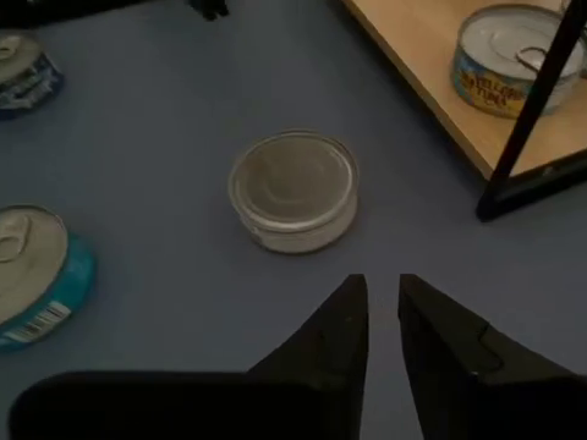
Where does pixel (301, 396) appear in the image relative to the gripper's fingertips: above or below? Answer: Below
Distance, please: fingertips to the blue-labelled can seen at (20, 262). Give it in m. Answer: About 0.239 m
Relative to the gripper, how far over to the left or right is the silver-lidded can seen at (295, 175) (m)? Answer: Left: 0.042 m
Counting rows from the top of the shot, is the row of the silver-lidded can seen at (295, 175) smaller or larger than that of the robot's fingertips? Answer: Smaller
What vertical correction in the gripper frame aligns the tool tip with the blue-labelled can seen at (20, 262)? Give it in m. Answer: Down: 0.049 m
